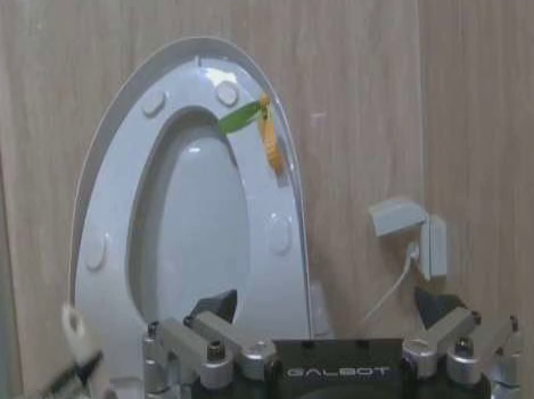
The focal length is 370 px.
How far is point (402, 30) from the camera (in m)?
0.927
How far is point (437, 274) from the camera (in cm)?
83.3
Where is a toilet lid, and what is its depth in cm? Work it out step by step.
Position in the image: (187, 216)
Edge pixels: (74, 215), (301, 198)
Size in the image = sqrt((301 - 74)^2 + (215 - 198)^2) = 228 px
True size ≈ 37.1 cm
Distance = focal length * true size / size in the image = 370 * 37.1 / 228 = 60.2 cm
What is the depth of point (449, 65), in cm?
74.5
